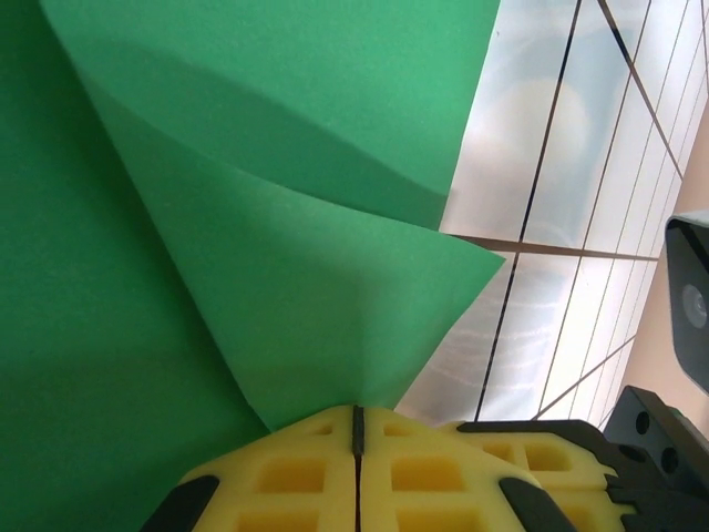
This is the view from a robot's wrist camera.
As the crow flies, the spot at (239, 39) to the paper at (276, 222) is 2.7 centimeters.
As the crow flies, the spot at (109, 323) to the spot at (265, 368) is 2.7 centimeters.
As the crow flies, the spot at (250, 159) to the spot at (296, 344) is 3.4 centimeters.
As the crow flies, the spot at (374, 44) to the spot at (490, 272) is 6.9 centimeters.
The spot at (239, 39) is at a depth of 6.3 centimeters.
